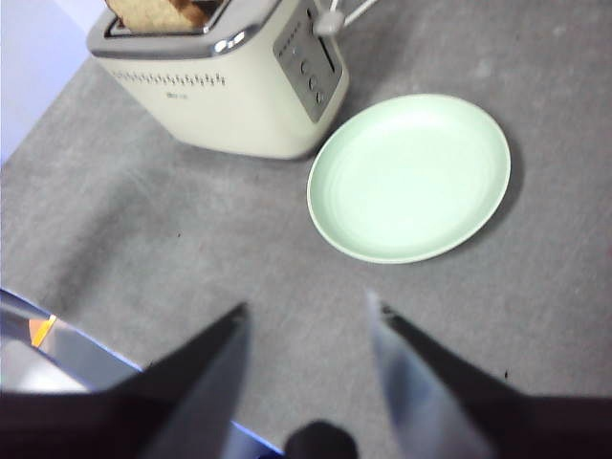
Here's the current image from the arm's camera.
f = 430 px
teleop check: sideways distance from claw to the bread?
left by 6.5 inches
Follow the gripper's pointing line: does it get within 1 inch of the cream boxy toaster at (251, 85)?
nope
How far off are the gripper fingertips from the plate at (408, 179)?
around 12.5 inches
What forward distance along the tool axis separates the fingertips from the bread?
around 13.9 inches
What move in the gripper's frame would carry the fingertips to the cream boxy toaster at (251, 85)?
left by 2.2 inches, up by 2.0 inches and forward by 12.2 inches
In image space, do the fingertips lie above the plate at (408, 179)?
nope
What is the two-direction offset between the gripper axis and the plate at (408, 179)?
right by 3.7 inches and down by 1.5 inches
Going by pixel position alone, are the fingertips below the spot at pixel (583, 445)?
nope
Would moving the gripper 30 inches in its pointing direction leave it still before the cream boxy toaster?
nope
